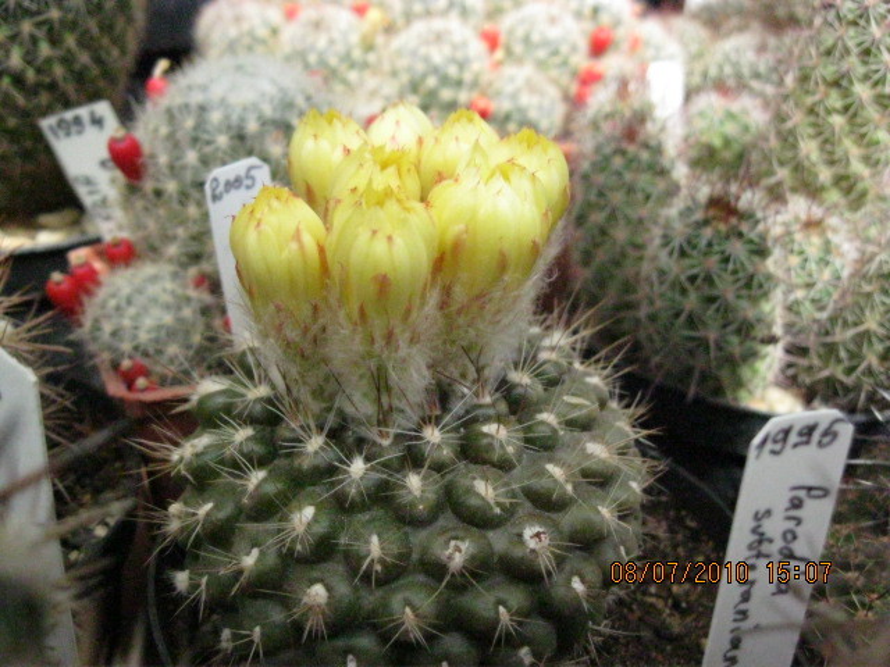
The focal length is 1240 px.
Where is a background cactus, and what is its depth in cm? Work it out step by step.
Position in the image: (205, 145)
Edges: (138, 242), (269, 59)
Apparent span = √((269 - 138)² + (242 - 59)²) = 225 px
True span ≈ 4.7 cm
Distance = focal length · true span / apparent span = 1240 · 4.7 / 225 = 25.9 cm
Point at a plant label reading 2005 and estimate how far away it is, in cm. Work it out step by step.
Position in the image: (221, 217)
Edges: (232, 334), (237, 161)
Apparent span = √((237 - 232)² + (334 - 161)²) = 173 px
True span ≈ 2.9 cm
Distance = focal length · true span / apparent span = 1240 · 2.9 / 173 = 20.8 cm
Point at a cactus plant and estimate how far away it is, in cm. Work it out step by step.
Position in the image: (619, 207)
Edges: (608, 343), (630, 99)
Apparent span = √((630 - 608)² + (343 - 99)²) = 245 px
True span ≈ 5.4 cm
Distance = focal length · true span / apparent span = 1240 · 5.4 / 245 = 27.3 cm
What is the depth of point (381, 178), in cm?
17.1
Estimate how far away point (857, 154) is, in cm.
26.0
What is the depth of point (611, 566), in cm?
17.9
